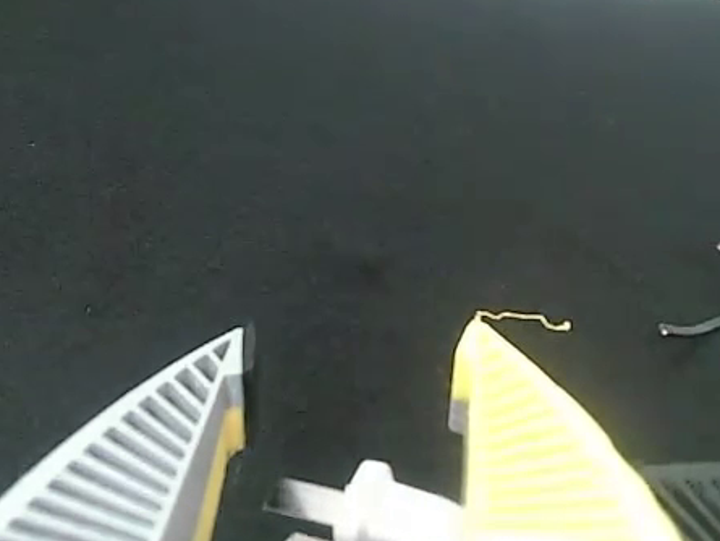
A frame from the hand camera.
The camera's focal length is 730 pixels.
The range from the camera to the white two-prong plug at (x=381, y=535) is 108 millimetres.
The spot at (x=201, y=130) lies at roughly 312 millimetres from the camera.
The spot at (x=505, y=259) lies at roughly 318 millimetres from the camera.
Depth comparison of the spot at (x=157, y=17) and the spot at (x=99, y=332): the farther is the spot at (x=157, y=17).
The distance between the lens and the spot at (x=337, y=235) is 299 millimetres.
The Euclidean distance from the white two-prong plug at (x=381, y=535) to the spot at (x=38, y=282) measures 182 millimetres.
The camera sees the spot at (x=711, y=347) at a depth of 323 millimetres.
The spot at (x=38, y=282) is at a depth of 247 millimetres.
